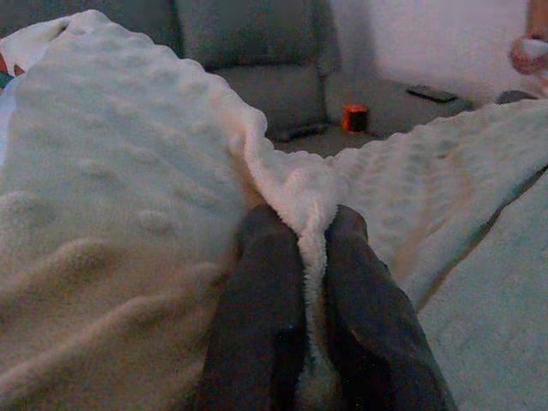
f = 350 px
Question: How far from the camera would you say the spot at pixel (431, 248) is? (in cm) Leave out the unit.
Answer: 10.1

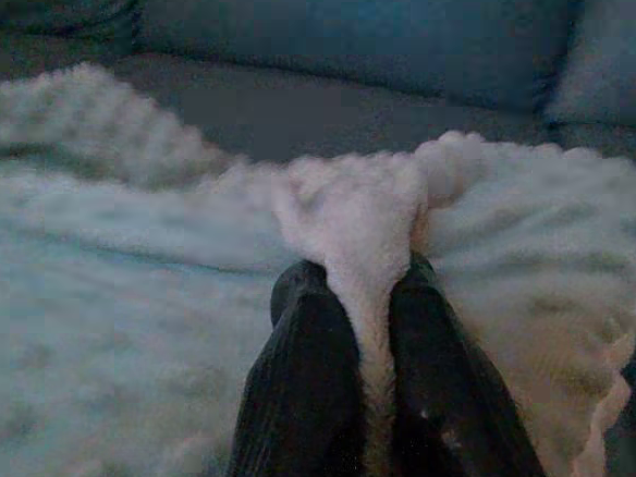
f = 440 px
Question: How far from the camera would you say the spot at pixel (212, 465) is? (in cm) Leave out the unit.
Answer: 7.6

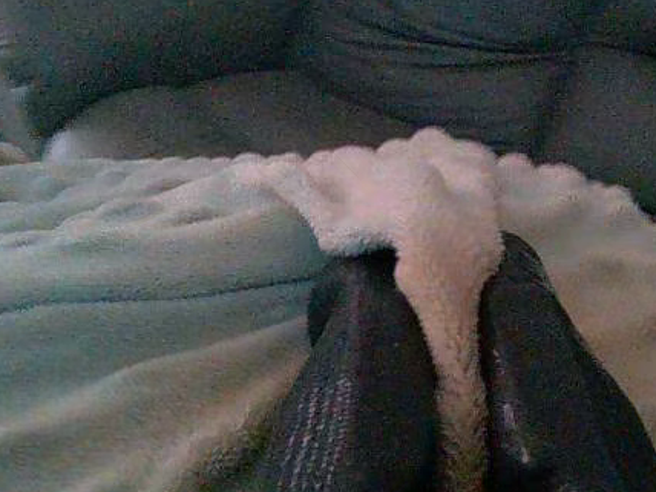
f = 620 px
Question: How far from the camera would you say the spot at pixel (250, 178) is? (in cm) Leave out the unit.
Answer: 13.0

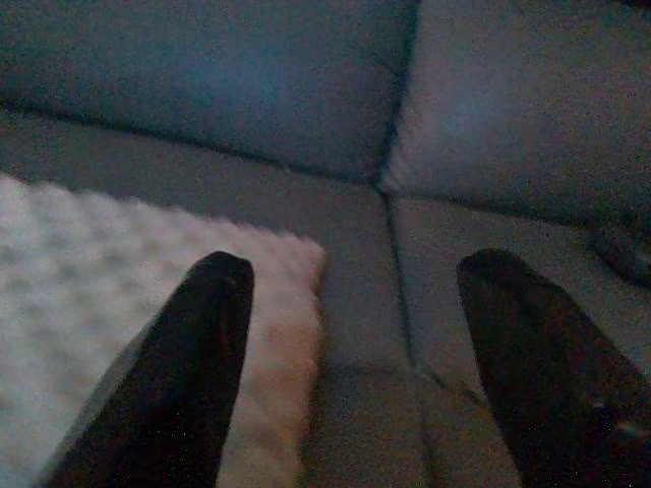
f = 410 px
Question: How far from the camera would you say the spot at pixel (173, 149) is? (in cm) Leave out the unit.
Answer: 41.1

